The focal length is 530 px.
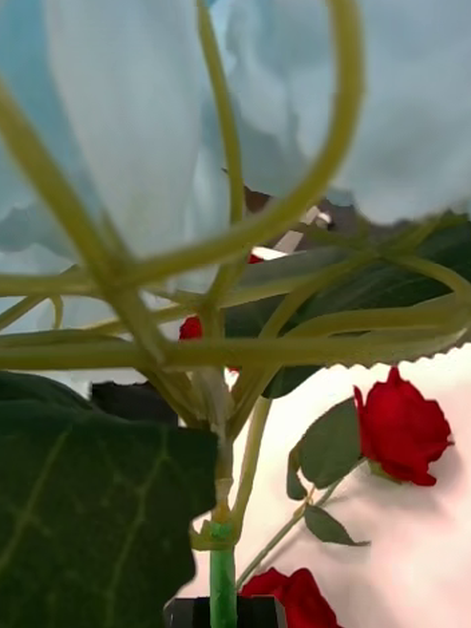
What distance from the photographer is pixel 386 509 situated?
16.11 inches

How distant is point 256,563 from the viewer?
0.432 metres

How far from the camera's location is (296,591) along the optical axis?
34.9 cm

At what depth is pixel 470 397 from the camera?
438 mm

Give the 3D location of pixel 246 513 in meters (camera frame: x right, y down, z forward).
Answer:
(0.010, 0.184, 0.473)

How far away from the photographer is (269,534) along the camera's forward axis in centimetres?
44.9

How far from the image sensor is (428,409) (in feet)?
1.296

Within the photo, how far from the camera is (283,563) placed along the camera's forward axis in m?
0.424

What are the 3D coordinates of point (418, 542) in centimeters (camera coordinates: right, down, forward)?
(13.4, 16.8, 37.9)

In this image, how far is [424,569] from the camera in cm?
36.4

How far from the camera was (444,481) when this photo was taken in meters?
0.400

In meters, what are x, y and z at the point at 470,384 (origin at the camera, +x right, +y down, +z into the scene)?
(0.197, 0.060, 0.446)
